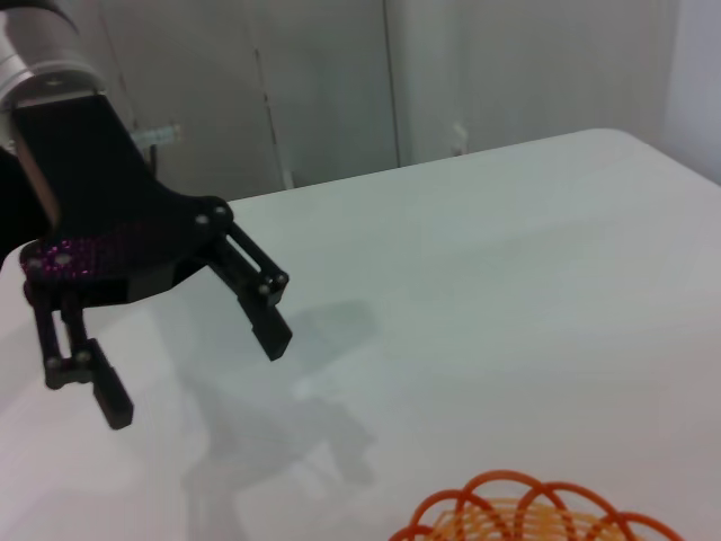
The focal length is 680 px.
Q1. Estimate the true distance between point [172, 62] and point [110, 147]. Report lengths in inches.
A1. About 61.9 inches

Q2. How far is point [69, 177] from me, looking through this camera (inches)?
A2. About 11.4 inches

Q3. Is it the case that point [316, 393] lies farther from the camera than point [110, 147]? Answer yes or no.
A3. Yes

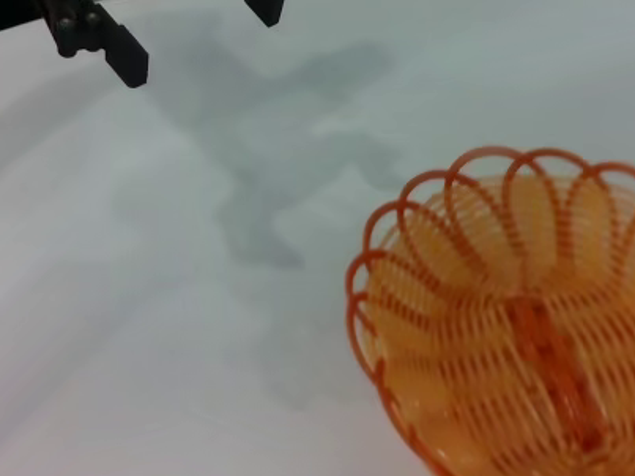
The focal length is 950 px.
Q4. Estimate the true distance between point [147, 92] and point [575, 232]. Report lengths in inches.
A4. About 13.2 inches

Q5. How far is point [506, 364] from me, looking through this camera (inches)?
A5. About 14.2 inches

Q6. Is it the case that point [418, 355] lies farther from the camera than point [85, 55]? Answer yes or no.
A6. No

